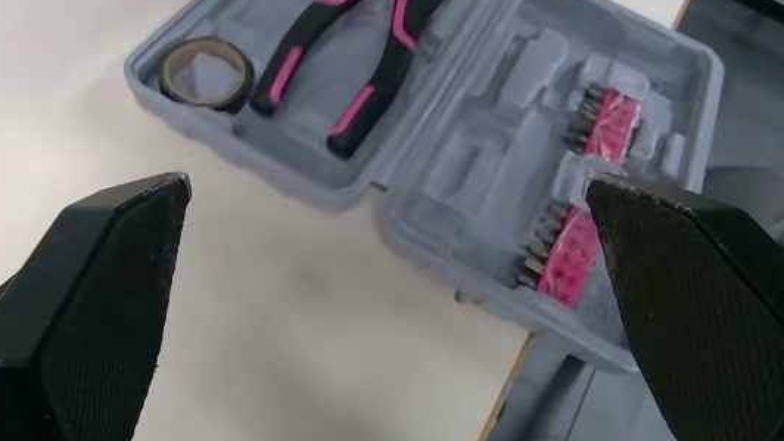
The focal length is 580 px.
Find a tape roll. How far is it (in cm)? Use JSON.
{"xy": [180, 59], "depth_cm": 26.9}
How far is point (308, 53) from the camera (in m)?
0.29
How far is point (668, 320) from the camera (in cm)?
7.8
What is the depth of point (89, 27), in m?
0.28
